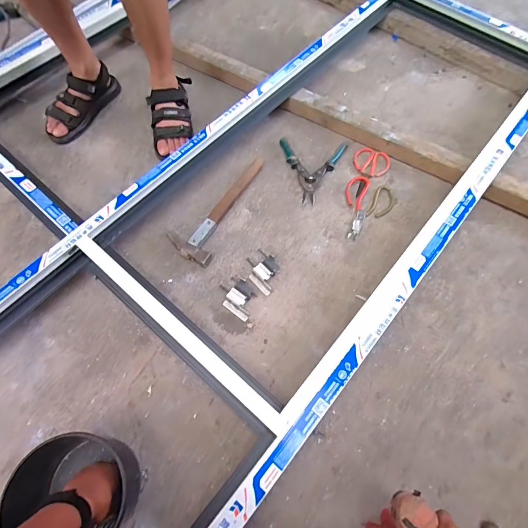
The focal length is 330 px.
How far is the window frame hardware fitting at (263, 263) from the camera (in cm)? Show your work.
Edges: (252, 252), (275, 275)
Physical span parallel to the image plane: about 7.7 cm
Span in the image = sqrt((275 - 252)^2 + (275 - 252)^2) = 33 px
Depth = focal length * physical span / span in the image = 330 * 7.7 / 33 = 77.0 cm
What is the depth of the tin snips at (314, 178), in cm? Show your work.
Edges: (279, 144), (347, 144)
Physical span parallel to the image plane: about 18.4 cm
Span in the image = 347 - 279 = 68 px
Depth = focal length * physical span / span in the image = 330 * 18.4 / 68 = 89.3 cm
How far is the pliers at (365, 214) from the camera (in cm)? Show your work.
Edges: (354, 178), (354, 240)
Physical span parallel to the image plane: about 16.1 cm
Span in the image = 240 - 178 = 62 px
Depth = focal length * physical span / span in the image = 330 * 16.1 / 62 = 85.7 cm
